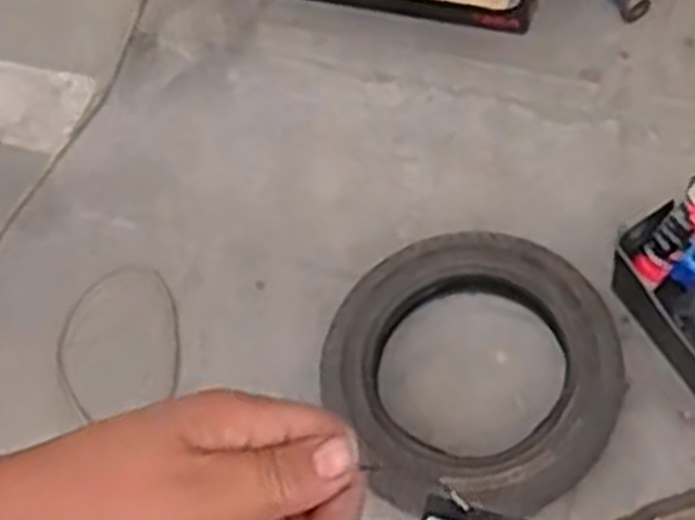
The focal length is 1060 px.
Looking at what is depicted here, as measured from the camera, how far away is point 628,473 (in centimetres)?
130.2

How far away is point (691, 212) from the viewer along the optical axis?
4.227 ft

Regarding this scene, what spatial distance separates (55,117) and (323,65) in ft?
1.326

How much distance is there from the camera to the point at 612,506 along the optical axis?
129.4 cm

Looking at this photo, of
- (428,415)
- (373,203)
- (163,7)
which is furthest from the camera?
(163,7)

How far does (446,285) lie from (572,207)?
0.204 m

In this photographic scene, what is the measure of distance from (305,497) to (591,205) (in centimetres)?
112.9

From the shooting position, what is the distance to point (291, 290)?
1.469m

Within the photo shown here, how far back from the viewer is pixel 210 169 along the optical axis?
5.151 ft

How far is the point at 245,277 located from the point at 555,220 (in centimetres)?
42.9

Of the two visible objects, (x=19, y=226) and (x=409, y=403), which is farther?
(x=19, y=226)

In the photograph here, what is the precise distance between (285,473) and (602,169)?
46.47 inches

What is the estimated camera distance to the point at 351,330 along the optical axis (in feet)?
4.457

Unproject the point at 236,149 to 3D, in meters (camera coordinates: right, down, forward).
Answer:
(-0.159, -0.163, 1.577)

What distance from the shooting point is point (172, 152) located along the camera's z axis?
5.203 feet

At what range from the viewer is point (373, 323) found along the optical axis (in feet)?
4.506

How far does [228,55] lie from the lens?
5.409 ft

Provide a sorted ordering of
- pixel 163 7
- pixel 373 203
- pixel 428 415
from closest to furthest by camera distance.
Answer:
pixel 428 415, pixel 373 203, pixel 163 7

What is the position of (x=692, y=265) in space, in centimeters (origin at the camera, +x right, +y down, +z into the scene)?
(45.1, 0.7, 135.1)

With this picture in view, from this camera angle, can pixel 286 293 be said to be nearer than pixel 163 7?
Yes

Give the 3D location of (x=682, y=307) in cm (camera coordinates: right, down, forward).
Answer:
(43.1, 6.3, 133.4)
